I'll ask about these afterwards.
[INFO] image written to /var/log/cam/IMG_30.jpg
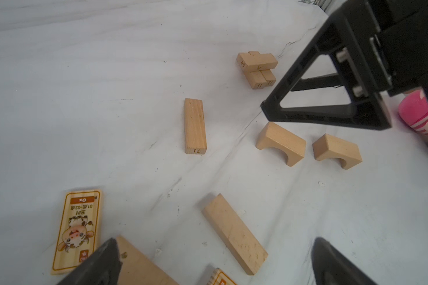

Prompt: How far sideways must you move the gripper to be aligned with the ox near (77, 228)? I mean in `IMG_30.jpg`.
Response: Looks like 4.5 inches to the left.

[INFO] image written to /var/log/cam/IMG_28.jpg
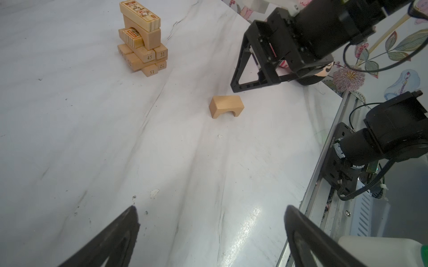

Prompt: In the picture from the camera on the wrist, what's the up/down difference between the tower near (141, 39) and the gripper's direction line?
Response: Moving 4.0 inches up aligns it.

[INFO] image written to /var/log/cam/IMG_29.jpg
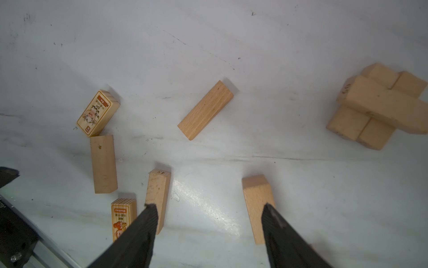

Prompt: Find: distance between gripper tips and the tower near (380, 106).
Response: Estimated at 7.2 inches.

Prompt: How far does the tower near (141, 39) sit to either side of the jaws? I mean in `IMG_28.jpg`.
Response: Close to 4.7 inches to the left.

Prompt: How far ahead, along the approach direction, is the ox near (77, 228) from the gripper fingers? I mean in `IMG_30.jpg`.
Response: Looks like 2.2 inches.

